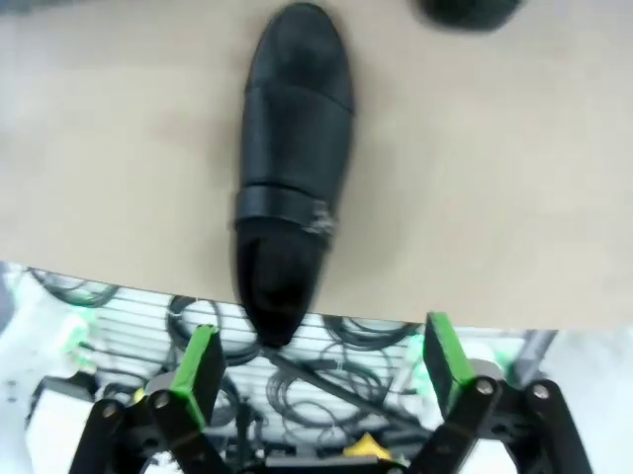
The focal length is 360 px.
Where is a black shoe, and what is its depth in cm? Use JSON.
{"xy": [298, 118], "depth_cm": 23.7}
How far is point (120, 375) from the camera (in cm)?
66.5
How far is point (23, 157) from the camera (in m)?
0.291
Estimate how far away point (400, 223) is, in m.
0.334
